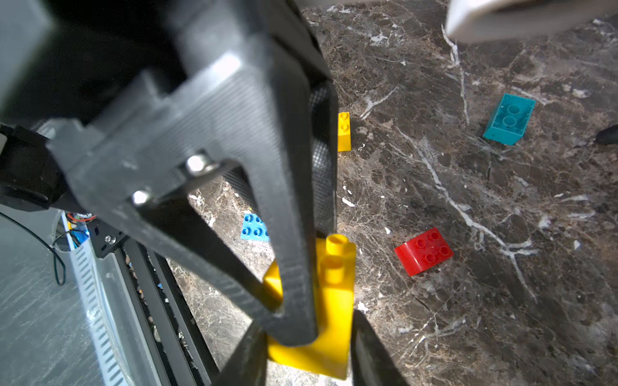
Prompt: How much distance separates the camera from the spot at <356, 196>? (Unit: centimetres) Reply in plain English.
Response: The camera sees the spot at <356, 196> at a depth of 28.7 cm.

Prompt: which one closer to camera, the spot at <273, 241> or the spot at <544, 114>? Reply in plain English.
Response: From the camera's viewpoint, the closer of the spot at <273, 241> and the spot at <544, 114> is the spot at <273, 241>.

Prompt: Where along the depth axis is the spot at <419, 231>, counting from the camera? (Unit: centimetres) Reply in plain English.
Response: The depth of the spot at <419, 231> is 25.9 cm.

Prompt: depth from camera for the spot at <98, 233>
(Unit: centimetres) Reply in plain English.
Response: Along the camera's viewing axis, the spot at <98, 233> is 35.4 cm out.

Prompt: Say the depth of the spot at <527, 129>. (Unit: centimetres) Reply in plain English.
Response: From where the picture was taken, the spot at <527, 129> is about 26.5 cm away.

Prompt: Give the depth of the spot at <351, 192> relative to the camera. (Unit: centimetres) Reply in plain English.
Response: The spot at <351, 192> has a depth from the camera of 29.0 cm.

